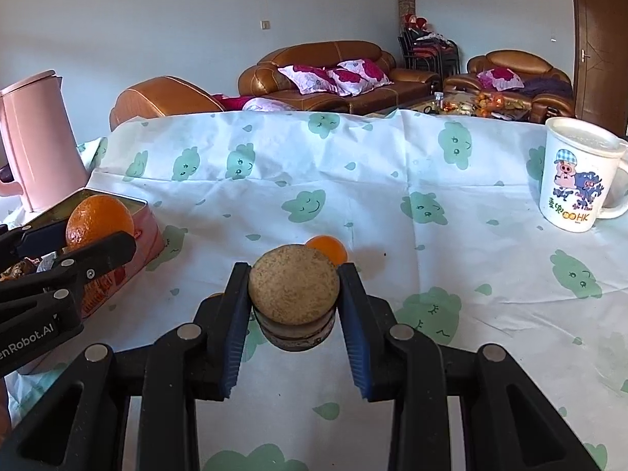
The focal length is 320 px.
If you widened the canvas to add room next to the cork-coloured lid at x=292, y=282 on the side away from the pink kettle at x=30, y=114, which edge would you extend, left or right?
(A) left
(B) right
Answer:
(B) right
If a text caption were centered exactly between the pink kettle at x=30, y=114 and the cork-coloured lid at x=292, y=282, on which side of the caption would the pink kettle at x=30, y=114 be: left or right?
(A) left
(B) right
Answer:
(A) left
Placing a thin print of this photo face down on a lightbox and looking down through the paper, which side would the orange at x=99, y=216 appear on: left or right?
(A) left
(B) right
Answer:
(B) right
